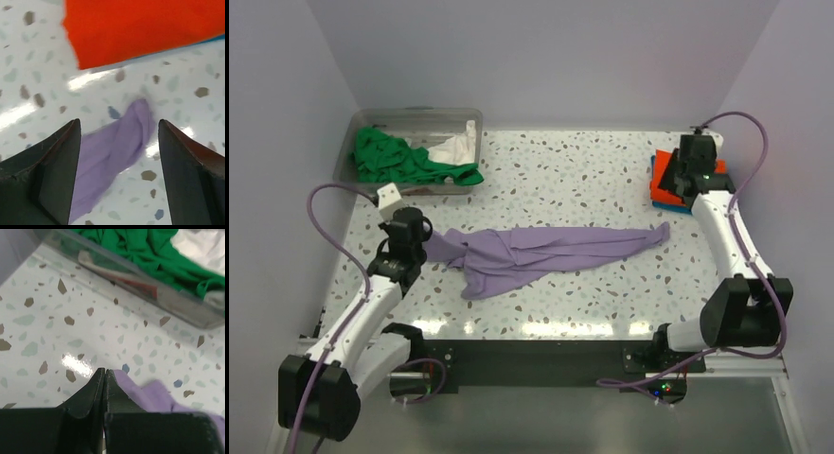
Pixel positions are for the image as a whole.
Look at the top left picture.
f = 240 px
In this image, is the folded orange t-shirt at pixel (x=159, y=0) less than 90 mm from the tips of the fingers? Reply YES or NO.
NO
